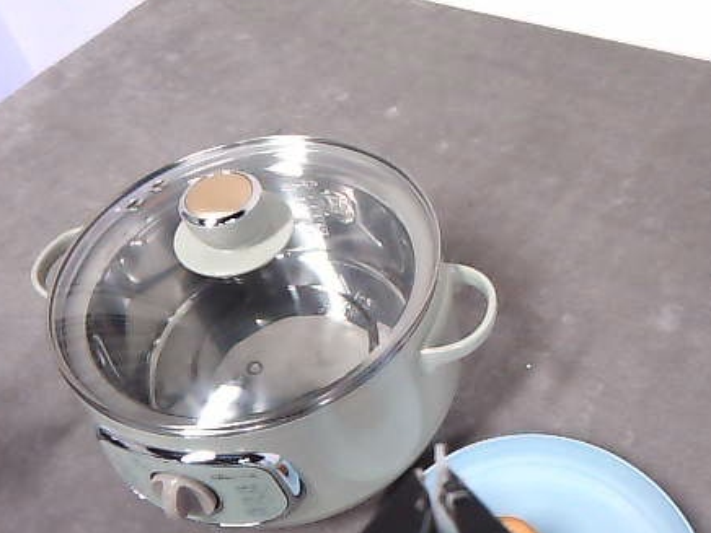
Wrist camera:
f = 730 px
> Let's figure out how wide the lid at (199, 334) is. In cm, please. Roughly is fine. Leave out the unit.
24
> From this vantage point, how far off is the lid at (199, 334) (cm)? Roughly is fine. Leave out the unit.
54
